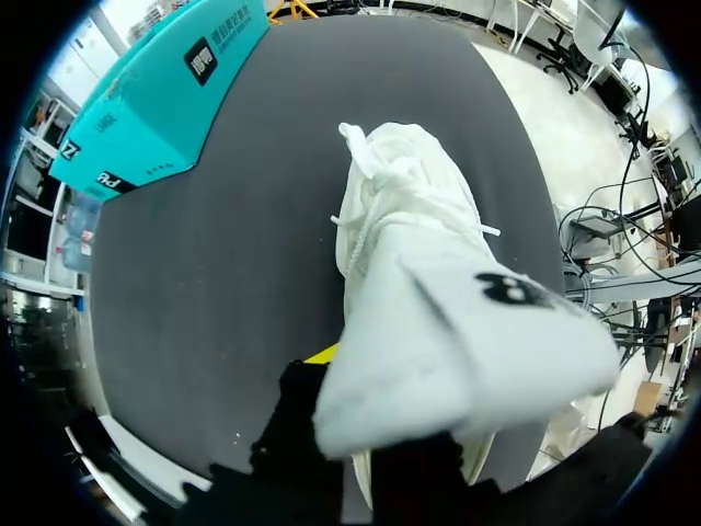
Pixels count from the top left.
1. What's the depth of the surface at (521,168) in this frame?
The depth of the surface at (521,168) is 19.9 centimeters.
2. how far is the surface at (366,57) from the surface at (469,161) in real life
The distance from the surface at (469,161) to the surface at (366,57) is 21.1 centimeters.
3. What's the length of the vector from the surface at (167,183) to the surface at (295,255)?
Measured point to point, the surface at (167,183) and the surface at (295,255) are 21.1 centimeters apart.
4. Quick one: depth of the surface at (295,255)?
Measured from the camera, the surface at (295,255) is 18.5 centimeters away.
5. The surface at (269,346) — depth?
The image puts the surface at (269,346) at a depth of 17.1 centimeters.
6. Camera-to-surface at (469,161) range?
In camera coordinates, the surface at (469,161) has a depth of 19.9 centimeters.
